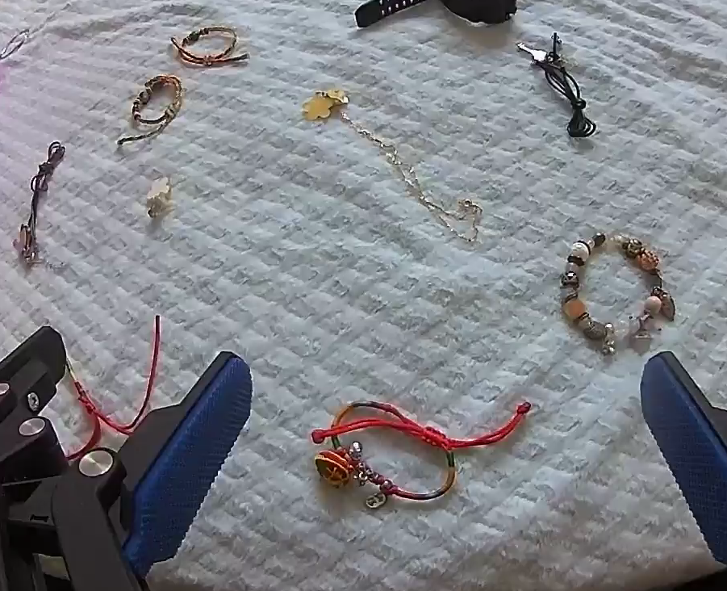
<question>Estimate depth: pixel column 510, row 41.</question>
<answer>About 336 mm</answer>
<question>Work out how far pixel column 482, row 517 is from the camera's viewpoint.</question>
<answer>About 221 mm</answer>
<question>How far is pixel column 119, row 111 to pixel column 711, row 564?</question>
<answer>About 521 mm</answer>
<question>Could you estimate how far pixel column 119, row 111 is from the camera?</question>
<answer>About 362 mm</answer>
